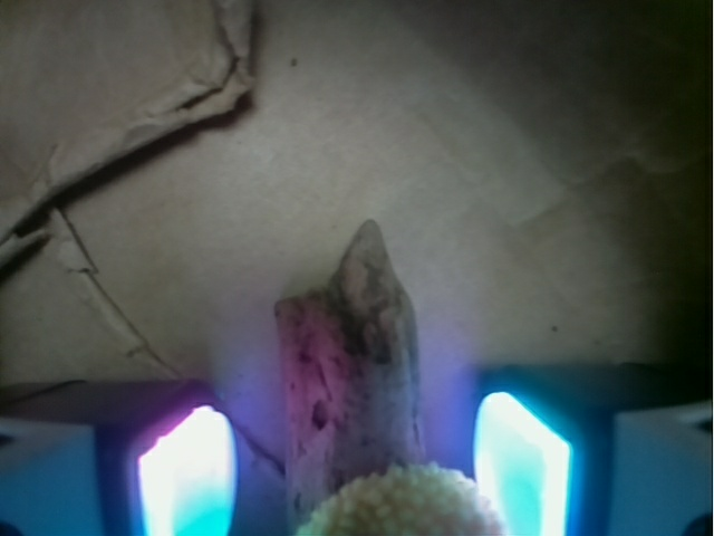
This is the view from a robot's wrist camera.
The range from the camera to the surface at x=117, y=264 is 2.4 inches.
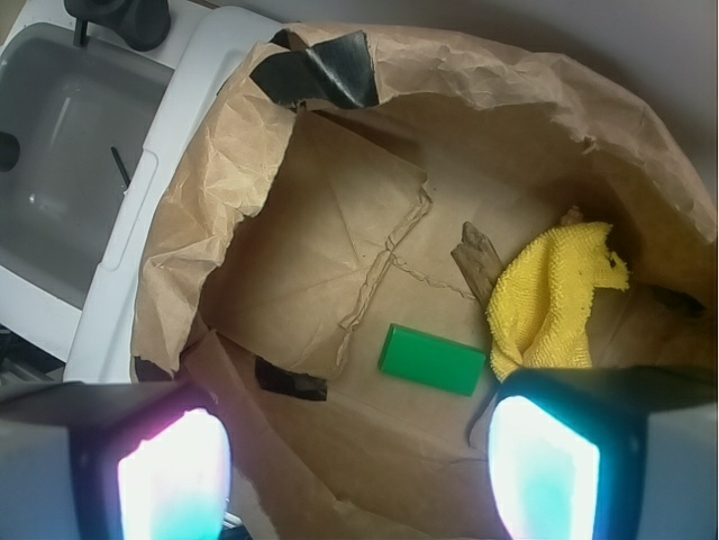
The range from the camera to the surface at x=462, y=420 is 9.6 inches.
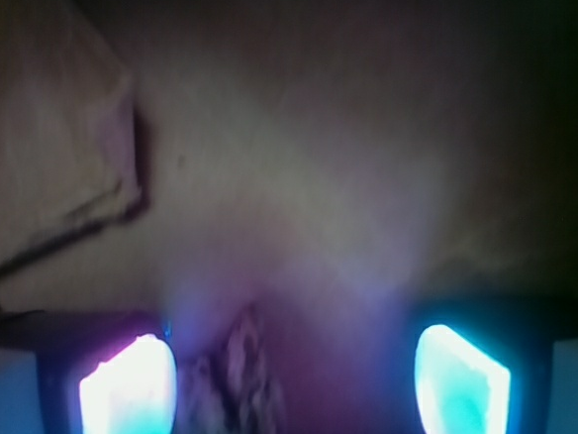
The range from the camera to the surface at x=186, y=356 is 2.4 inches.
